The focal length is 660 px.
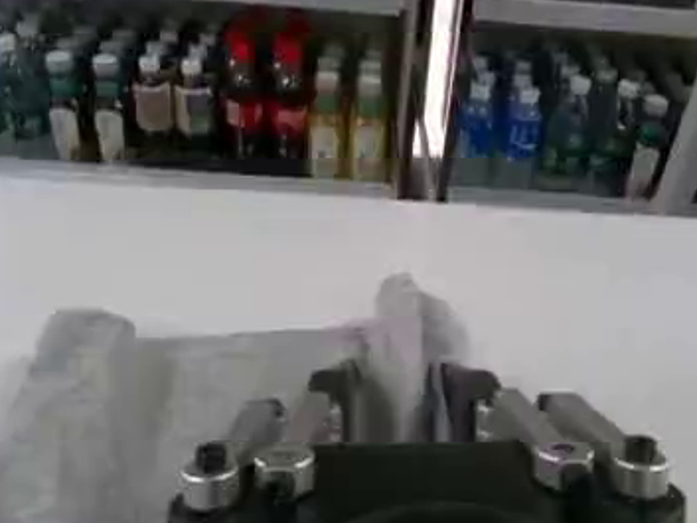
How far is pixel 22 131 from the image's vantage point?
1.103 meters

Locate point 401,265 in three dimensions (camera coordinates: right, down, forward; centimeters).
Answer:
(2.2, 0.2, 26.9)

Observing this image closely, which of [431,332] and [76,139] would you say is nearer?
[431,332]

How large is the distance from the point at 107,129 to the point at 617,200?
0.865m

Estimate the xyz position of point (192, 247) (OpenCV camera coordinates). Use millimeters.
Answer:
(-61, -6, 264)

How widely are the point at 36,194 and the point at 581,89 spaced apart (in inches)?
36.98

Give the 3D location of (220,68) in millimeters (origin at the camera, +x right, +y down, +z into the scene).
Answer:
(-206, -314, 1070)

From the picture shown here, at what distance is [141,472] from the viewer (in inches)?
7.33

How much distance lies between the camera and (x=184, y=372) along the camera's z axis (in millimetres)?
214

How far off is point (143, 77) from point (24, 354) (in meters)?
0.924

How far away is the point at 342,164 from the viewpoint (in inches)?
44.41

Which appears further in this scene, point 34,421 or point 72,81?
point 72,81

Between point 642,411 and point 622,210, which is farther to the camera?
point 622,210

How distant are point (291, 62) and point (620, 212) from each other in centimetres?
60.6

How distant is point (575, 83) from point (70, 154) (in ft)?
2.720

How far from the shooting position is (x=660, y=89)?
1064 mm

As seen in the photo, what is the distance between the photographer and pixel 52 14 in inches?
41.91

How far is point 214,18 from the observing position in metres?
1.099

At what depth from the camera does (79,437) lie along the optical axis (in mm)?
189

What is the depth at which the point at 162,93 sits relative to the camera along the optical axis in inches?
41.20

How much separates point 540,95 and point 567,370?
36.93 inches
